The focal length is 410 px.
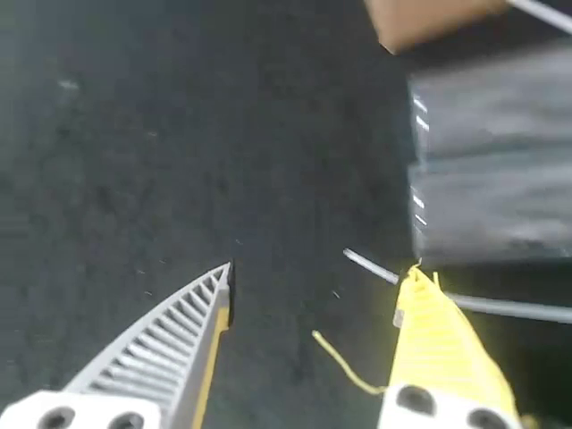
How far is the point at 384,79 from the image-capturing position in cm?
21.1

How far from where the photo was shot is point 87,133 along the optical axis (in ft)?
0.903

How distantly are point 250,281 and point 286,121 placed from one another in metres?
0.090

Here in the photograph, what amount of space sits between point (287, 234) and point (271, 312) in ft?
0.133

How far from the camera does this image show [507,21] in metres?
0.194

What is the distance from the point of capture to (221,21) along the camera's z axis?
0.258 m

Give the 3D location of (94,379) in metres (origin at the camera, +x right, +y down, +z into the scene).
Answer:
(-0.036, 0.034, 0.082)

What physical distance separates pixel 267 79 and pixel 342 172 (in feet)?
0.245

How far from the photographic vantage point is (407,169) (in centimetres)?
19.6

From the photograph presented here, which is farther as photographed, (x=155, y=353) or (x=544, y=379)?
(x=544, y=379)

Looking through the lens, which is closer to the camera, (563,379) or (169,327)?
(169,327)

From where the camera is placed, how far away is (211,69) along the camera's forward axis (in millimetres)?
252

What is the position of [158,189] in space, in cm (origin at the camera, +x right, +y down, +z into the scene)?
(-7.1, -1.2, 24.6)

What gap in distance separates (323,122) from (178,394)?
16.6 centimetres

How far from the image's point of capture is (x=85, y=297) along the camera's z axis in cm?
24.9

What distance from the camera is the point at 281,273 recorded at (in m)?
0.209

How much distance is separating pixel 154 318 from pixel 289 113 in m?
0.154

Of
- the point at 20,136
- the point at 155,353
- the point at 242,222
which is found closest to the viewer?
the point at 155,353

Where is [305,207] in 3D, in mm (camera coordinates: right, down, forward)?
(15, -1, 212)

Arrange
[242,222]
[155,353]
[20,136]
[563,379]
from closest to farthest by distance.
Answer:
[155,353]
[563,379]
[242,222]
[20,136]

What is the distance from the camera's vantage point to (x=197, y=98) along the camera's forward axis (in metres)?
0.250

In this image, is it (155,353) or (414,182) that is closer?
(155,353)

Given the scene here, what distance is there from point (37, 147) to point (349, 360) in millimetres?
253
